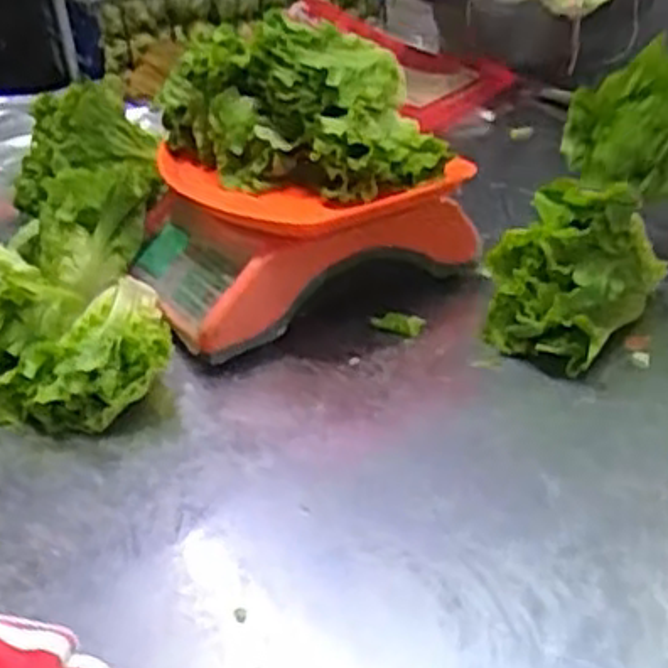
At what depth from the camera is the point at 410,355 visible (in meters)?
0.92

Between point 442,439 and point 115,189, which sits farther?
point 115,189

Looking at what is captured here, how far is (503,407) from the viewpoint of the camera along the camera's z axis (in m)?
0.84

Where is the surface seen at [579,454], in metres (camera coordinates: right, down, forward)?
(0.183, 0.090, 0.766)

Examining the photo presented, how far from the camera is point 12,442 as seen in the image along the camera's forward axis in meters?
0.87

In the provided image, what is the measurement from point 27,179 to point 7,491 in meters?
0.59

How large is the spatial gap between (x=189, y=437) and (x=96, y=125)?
48.9 cm

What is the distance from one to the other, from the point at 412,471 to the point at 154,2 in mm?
1966

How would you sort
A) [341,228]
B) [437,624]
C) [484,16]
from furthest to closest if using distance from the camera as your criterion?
[484,16]
[341,228]
[437,624]

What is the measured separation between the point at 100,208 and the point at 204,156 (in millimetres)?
117

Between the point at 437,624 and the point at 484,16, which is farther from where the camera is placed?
the point at 484,16

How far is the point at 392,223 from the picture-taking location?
960 mm

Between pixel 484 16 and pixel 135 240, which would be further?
pixel 484 16

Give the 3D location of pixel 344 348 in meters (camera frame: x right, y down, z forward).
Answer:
(0.010, 0.013, 0.937)

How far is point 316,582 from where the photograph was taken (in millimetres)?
678

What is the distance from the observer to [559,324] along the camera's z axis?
856 millimetres

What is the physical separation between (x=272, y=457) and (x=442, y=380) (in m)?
0.17

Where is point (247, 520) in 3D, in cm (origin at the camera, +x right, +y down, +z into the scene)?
(-6.2, 13.3, 74.5)

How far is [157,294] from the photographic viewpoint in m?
0.99

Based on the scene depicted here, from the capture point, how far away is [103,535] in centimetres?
75.4

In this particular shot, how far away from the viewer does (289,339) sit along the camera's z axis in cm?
95.0

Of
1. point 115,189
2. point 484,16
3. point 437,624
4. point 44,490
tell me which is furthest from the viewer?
point 484,16

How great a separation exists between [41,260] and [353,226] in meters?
0.36
